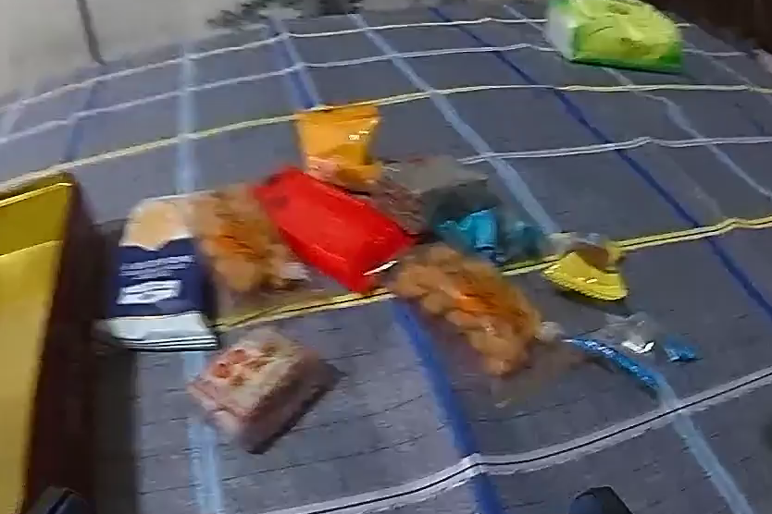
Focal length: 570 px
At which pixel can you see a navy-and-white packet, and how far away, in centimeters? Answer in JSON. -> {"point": [160, 281], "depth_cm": 28.8}
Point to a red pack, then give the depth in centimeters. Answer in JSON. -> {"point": [334, 226], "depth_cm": 31.6}
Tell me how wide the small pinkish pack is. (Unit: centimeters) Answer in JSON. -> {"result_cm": 4.9}
